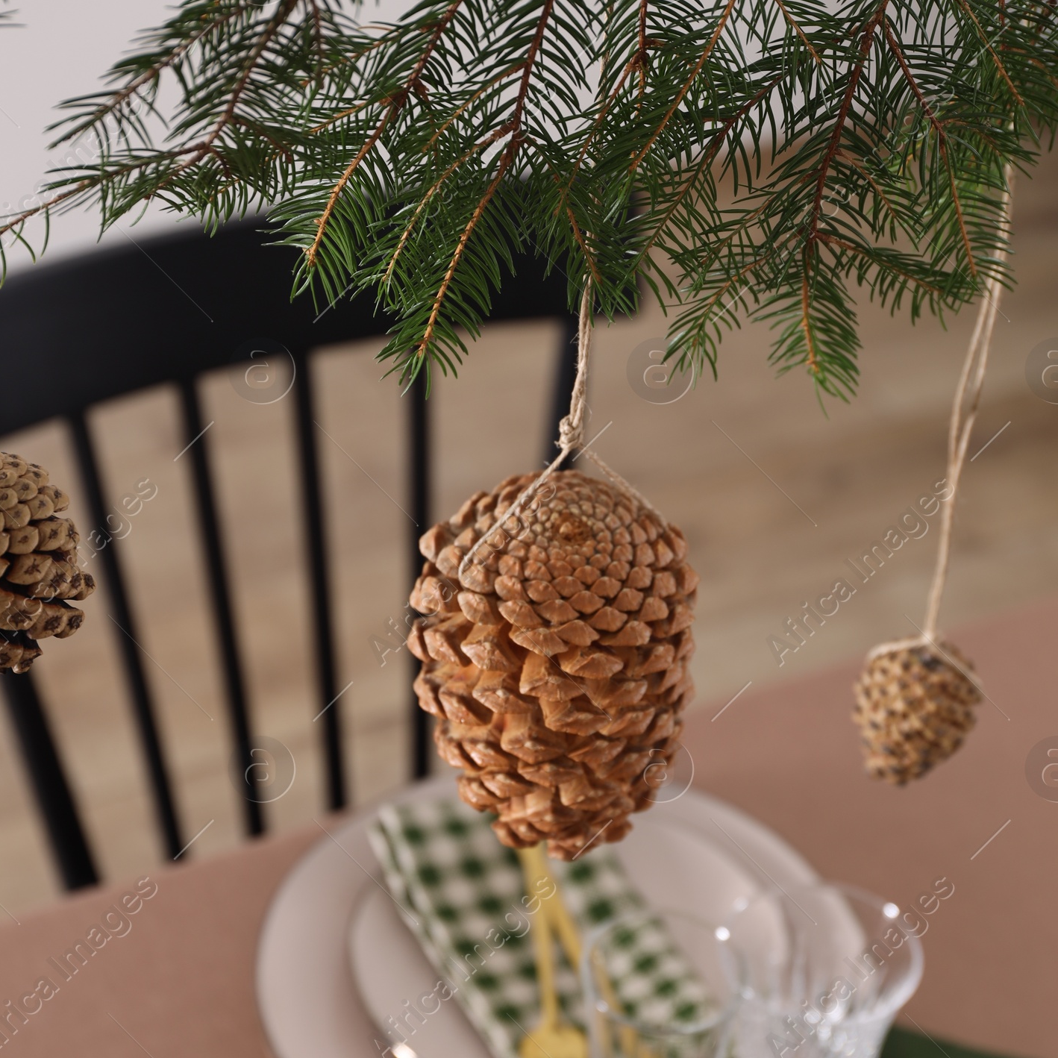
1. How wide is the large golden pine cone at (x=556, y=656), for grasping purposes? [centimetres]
It measures about 7.6 centimetres.
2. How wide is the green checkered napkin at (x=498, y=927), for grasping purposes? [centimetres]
It measures about 9.8 centimetres.
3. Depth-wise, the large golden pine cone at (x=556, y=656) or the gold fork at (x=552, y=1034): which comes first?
It looks like the large golden pine cone is nearer.
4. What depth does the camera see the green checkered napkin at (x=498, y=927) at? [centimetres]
109.7 centimetres, roughly.
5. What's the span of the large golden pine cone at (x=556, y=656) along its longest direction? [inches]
I'd put the large golden pine cone at (x=556, y=656) at 4.2 inches.
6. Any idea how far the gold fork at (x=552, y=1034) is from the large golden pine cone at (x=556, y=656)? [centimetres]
44.8 centimetres or so.
